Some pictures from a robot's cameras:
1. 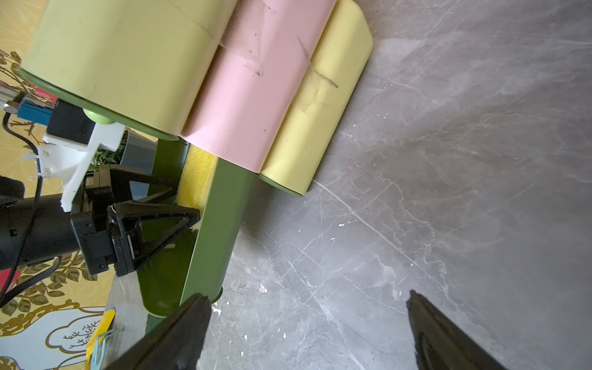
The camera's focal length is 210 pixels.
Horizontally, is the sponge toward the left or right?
left

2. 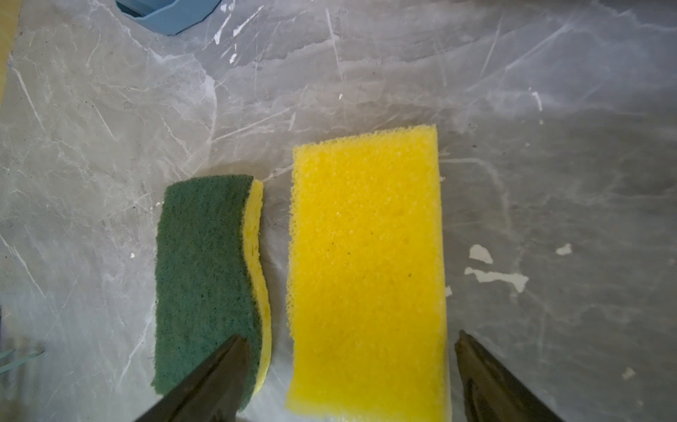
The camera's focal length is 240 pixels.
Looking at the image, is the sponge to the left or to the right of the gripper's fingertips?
left

